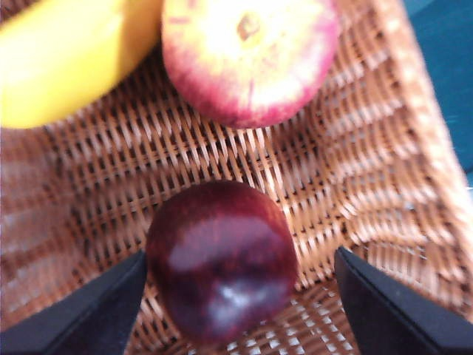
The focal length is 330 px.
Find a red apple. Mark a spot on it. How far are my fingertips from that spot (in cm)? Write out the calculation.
Where the fingertips would meet: pixel (244, 258), depth ≈ 12.3 cm
Red apple: pixel (247, 59), depth ≈ 11.8 cm
Forward = object depth - fingertip depth = 11.8 - 12.3 = -0.5 cm
Right of the fingertips ≈ 0.1 cm
Down from the fingertips ≈ -7.1 cm
Total distance = sqrt(forward^2 + right^2 + down^2) = sqrt((-0.5)^2 + 0.1^2 + (-7.1)^2) = 7.1 cm
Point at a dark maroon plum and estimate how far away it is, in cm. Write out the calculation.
Pixel: (222, 271)
Edges: (181, 192), (259, 322)
Span in pixels = sqrt((259 - 181)^2 + (322 - 192)^2) = 152 px
Actual span ≈ 5.8 cm
Depth = focal length * actual span / span in pixels = 330 * 5.8 / 152 = 12.6 cm
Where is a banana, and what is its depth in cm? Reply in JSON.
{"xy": [66, 59], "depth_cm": 12.4}
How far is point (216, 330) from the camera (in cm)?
11.7
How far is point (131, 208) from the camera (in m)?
0.175
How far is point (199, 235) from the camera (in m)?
0.122
